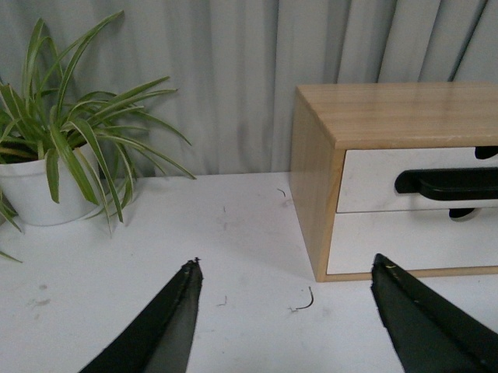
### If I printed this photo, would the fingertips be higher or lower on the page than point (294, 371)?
higher

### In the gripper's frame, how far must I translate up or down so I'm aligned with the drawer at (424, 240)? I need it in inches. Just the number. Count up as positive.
-6.8

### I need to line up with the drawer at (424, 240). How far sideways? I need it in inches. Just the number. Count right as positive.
+8.2

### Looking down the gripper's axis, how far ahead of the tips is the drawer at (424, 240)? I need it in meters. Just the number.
0.221

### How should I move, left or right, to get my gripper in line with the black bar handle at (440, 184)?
right

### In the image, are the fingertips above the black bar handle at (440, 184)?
no

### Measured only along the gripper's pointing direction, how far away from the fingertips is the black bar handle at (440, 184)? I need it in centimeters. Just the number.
19.7

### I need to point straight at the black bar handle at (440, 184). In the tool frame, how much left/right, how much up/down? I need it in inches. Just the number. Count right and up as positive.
[+7.3, -3.2]

